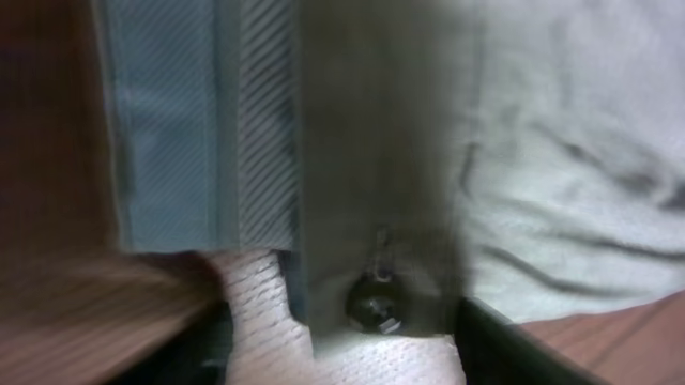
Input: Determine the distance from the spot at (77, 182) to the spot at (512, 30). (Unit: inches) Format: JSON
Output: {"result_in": 4.5}
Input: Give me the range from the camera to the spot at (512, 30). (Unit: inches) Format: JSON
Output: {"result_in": 3.7}
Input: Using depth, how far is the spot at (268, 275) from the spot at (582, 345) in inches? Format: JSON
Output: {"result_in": 6.1}
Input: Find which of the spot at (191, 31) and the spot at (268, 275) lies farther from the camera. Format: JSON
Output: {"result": "spot at (268, 275)"}
